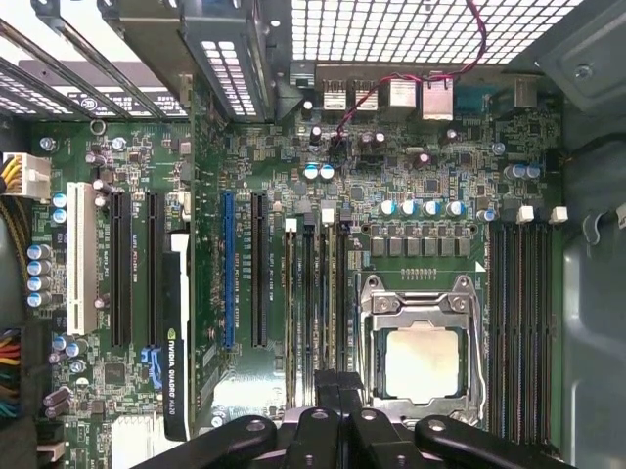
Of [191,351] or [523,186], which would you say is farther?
[523,186]

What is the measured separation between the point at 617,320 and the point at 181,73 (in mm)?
248

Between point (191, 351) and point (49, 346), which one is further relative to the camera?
point (49, 346)

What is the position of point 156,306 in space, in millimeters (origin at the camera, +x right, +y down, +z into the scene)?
(-91, 39, 227)

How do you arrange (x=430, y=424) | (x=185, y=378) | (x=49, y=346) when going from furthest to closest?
(x=49, y=346) > (x=185, y=378) > (x=430, y=424)

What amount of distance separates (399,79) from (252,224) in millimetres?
113

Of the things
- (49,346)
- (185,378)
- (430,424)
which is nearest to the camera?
(430,424)

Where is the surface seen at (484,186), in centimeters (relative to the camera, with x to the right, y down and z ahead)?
(10.7, -3.3, 23.7)

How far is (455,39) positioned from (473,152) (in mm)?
80

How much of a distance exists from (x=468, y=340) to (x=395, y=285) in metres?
0.054

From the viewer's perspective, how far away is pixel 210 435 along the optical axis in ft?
0.331

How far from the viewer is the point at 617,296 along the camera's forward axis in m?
0.204

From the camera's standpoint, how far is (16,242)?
0.719 feet

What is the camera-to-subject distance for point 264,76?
0.174 metres

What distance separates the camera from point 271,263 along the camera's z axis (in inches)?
9.14

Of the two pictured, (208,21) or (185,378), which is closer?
(208,21)

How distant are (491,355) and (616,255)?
0.087 metres

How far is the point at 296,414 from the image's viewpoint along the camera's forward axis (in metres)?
0.120

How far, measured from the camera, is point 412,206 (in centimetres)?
22.6

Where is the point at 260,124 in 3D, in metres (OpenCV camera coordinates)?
(-0.030, -0.070, 0.233)

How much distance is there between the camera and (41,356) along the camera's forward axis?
0.709 feet

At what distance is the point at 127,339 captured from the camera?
0.746ft

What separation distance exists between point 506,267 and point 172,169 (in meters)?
0.211
